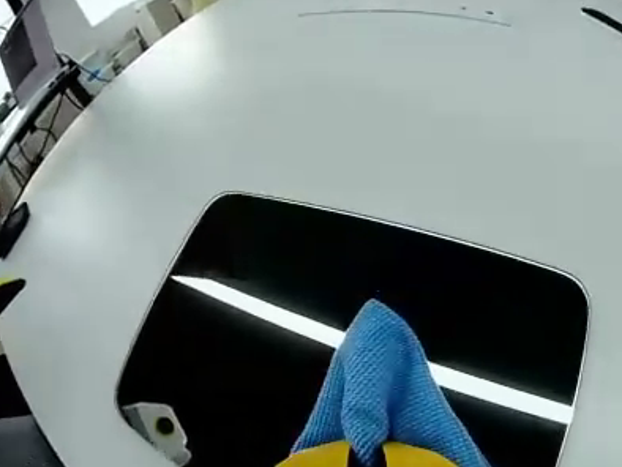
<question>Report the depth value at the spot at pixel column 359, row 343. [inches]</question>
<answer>4.2 in</answer>
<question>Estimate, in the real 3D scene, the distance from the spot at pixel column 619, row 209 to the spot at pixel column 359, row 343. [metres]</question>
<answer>0.182 m</answer>
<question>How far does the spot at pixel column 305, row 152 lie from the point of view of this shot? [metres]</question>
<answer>0.222 m</answer>
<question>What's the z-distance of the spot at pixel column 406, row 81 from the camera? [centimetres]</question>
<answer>24.5 cm</answer>
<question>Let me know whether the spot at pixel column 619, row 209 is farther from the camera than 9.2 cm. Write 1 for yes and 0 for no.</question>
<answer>1</answer>
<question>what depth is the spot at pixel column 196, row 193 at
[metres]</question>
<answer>0.235 m</answer>
